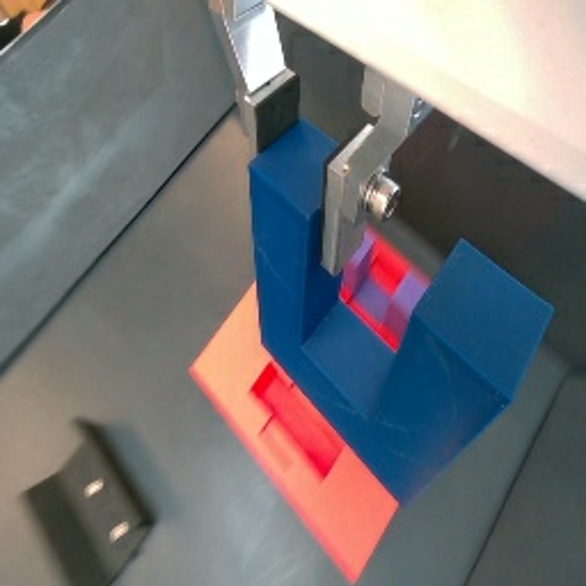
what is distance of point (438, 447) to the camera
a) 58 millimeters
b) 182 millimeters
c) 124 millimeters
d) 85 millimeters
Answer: c
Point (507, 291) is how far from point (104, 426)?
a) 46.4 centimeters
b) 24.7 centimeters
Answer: a
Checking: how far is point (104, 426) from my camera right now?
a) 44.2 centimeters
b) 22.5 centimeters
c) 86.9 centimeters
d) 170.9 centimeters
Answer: a
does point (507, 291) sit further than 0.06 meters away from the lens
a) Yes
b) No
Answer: a
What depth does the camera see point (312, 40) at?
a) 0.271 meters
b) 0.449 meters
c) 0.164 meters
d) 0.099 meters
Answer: b
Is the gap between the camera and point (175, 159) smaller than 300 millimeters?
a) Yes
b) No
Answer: b
